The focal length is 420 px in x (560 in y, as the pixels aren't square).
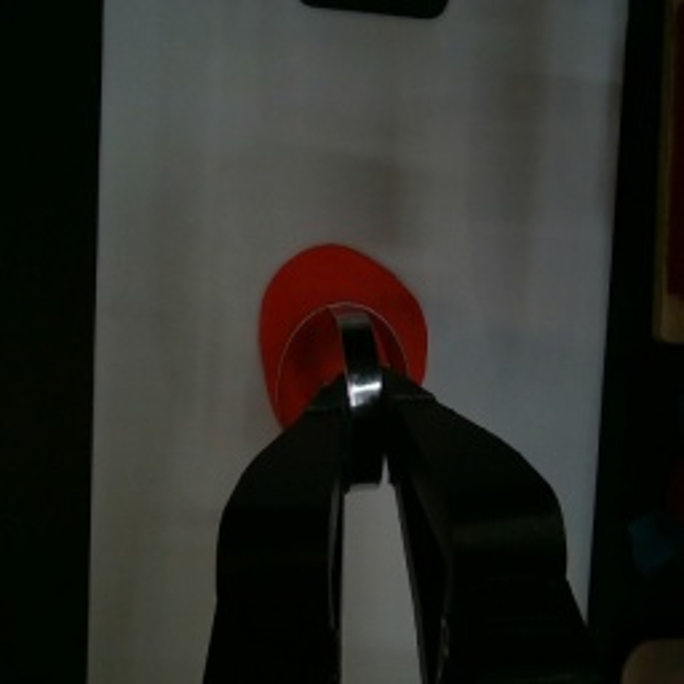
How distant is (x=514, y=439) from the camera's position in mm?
234

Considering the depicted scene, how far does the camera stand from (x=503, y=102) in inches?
9.00

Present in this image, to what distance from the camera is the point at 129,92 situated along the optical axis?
220 mm

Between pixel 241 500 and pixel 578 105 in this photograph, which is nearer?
pixel 241 500

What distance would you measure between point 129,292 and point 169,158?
58mm

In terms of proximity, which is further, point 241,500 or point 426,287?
point 426,287

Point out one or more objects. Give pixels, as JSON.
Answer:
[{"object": "dough", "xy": [303, 324]}]

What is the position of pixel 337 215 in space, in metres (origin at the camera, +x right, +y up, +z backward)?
(-0.002, 0.051, -0.226)

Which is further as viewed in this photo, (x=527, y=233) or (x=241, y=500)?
(x=527, y=233)

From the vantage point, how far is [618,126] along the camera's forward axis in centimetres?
23.1

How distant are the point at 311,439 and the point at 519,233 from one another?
0.601 feet

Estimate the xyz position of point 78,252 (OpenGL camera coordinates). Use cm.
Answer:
(-14.0, 3.6, -22.1)

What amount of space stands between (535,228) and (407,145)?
80 millimetres

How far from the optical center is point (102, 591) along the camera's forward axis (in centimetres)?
22.9

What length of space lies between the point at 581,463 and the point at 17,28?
350 mm

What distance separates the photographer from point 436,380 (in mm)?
232

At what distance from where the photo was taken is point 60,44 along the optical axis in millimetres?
216

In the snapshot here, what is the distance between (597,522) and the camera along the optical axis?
23.9cm
